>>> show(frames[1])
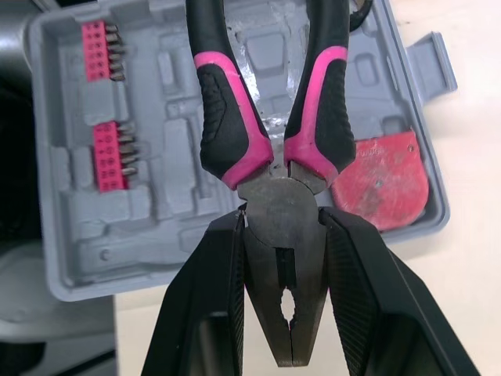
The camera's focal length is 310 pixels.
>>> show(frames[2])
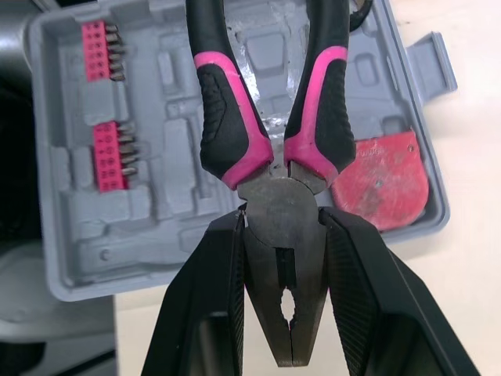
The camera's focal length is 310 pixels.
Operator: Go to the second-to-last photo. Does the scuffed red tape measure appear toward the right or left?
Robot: right
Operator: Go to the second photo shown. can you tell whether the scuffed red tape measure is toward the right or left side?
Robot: right
